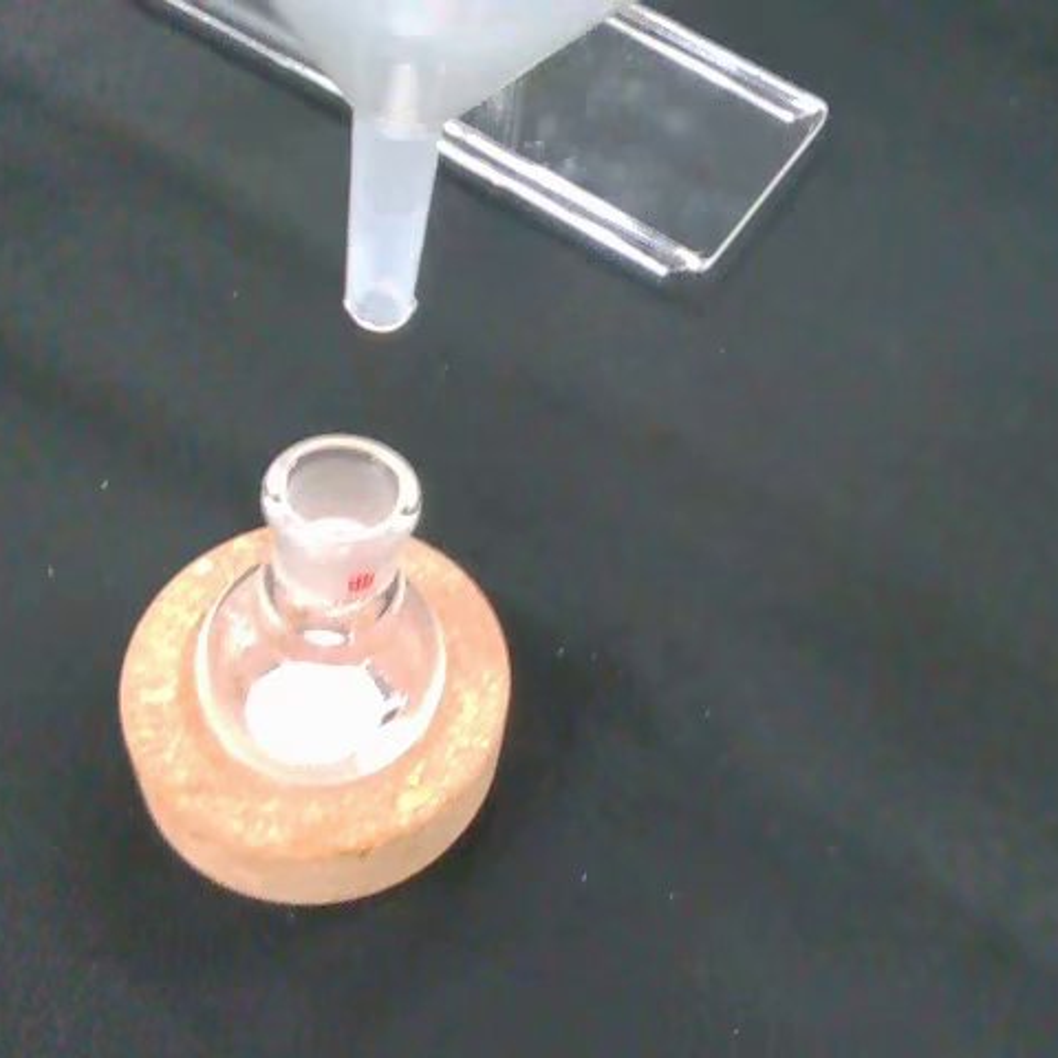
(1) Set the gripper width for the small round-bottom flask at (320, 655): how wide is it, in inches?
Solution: Just about 1.7 in.
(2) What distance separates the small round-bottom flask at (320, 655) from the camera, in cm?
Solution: About 26.4 cm from the camera.
